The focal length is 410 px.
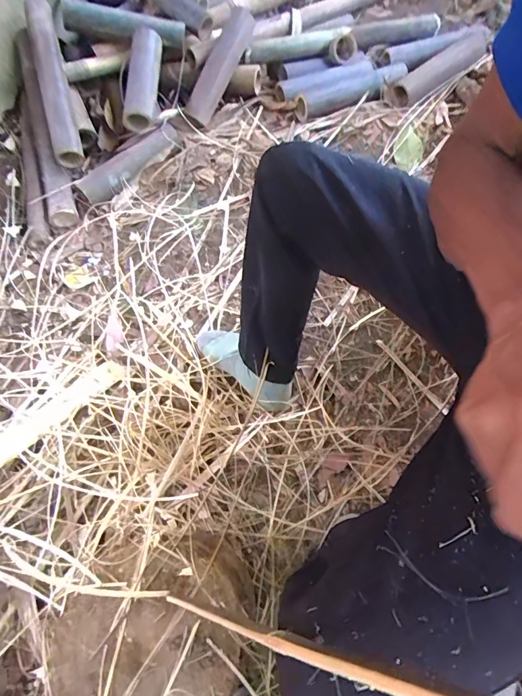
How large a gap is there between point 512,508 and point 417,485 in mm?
198

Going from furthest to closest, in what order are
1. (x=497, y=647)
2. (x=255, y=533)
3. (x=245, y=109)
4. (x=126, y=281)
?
(x=245, y=109), (x=126, y=281), (x=255, y=533), (x=497, y=647)

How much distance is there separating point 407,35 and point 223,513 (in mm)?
1567

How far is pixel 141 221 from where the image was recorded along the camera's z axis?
1.095 metres

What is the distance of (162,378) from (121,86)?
1.009 meters

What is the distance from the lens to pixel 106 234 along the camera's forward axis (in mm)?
1091

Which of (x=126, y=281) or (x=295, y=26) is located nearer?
(x=126, y=281)

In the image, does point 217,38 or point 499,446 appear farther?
point 217,38

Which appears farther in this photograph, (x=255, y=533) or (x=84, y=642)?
(x=255, y=533)

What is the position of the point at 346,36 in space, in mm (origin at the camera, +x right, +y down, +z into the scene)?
(269, -980, 1305)

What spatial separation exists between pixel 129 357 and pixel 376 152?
885 millimetres

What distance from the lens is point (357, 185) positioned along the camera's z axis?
50.9cm

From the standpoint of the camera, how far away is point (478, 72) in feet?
4.170

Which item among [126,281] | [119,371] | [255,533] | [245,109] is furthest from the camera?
[245,109]

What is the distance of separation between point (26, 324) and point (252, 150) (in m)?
0.772

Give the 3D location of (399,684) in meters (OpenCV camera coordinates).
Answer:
(0.069, 0.168, 0.206)

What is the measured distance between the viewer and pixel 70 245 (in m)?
1.078

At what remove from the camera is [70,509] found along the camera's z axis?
2.547 ft

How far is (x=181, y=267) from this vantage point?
1.027m

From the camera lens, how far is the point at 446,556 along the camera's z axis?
32.3 centimetres

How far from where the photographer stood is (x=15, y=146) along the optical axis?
114.5 cm

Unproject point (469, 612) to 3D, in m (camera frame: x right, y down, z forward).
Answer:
(0.149, 0.190, 0.297)

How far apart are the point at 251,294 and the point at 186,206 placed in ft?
1.655
